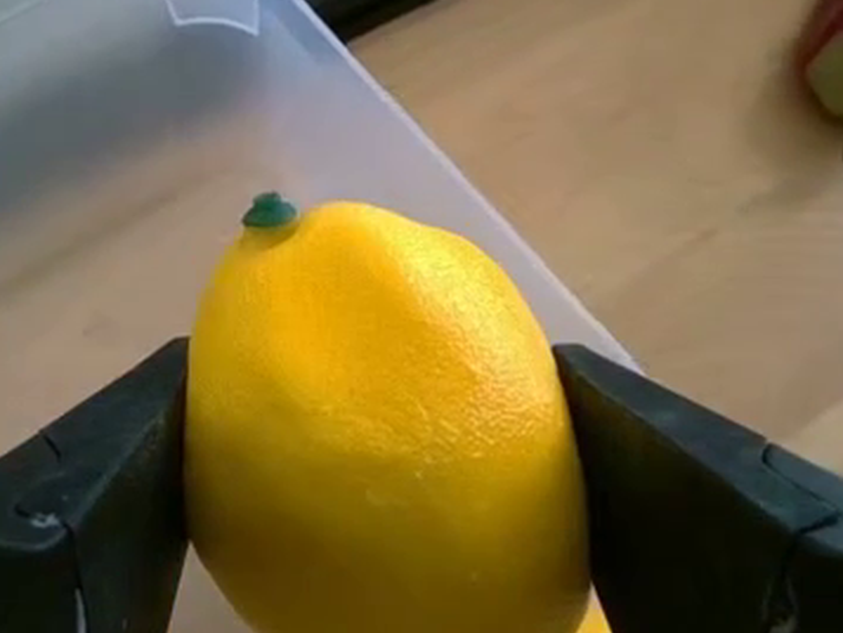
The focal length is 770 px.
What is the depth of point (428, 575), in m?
0.078
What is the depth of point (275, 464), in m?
0.082
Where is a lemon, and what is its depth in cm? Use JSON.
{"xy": [386, 471], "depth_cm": 7.9}
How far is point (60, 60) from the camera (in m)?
0.186
